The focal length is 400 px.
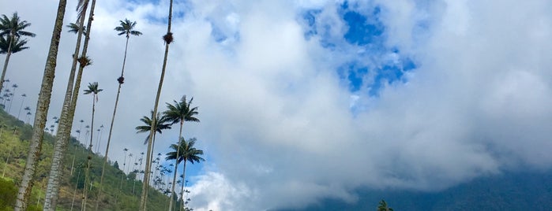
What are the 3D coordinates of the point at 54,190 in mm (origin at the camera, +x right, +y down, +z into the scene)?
(-11713, 4539, 21031)

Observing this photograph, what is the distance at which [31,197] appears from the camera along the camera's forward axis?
7431 cm

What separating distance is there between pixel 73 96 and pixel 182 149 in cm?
3740

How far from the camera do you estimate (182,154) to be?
61.2 metres

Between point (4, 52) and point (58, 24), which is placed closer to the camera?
point (58, 24)

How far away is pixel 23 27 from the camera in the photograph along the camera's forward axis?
136 feet

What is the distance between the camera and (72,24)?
111 ft

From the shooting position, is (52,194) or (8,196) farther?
(8,196)

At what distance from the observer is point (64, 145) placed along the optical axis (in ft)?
66.7

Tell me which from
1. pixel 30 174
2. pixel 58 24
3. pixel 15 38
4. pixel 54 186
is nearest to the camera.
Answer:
pixel 30 174

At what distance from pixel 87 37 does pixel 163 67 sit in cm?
1045

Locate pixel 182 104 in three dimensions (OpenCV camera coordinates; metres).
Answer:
(-12.26, -0.16, 52.22)

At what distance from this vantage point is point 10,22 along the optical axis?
4078 centimetres

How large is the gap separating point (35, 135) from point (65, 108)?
7.09 m

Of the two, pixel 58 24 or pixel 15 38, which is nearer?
pixel 58 24

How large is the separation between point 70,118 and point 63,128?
20.2ft

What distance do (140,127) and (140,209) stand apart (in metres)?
13.6

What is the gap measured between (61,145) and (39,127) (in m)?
6.36

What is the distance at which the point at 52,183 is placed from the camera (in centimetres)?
2020

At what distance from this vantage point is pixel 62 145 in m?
19.1

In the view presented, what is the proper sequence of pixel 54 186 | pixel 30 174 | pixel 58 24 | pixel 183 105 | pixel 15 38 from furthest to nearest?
pixel 183 105 → pixel 15 38 → pixel 54 186 → pixel 58 24 → pixel 30 174

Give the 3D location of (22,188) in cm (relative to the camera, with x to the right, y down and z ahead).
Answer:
(-787, 259, 1232)

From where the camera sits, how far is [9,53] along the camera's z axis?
40562mm
